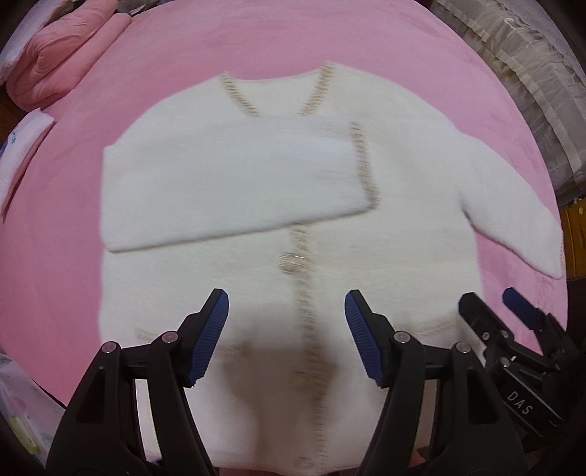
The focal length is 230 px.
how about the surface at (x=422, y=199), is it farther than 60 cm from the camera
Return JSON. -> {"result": false}
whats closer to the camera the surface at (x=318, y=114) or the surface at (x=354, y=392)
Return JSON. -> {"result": "surface at (x=354, y=392)"}
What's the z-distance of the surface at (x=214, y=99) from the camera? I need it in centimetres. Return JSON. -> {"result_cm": 33.5}
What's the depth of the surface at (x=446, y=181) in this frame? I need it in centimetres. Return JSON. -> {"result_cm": 27.9}
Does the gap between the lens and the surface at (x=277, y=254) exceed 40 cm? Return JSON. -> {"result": false}
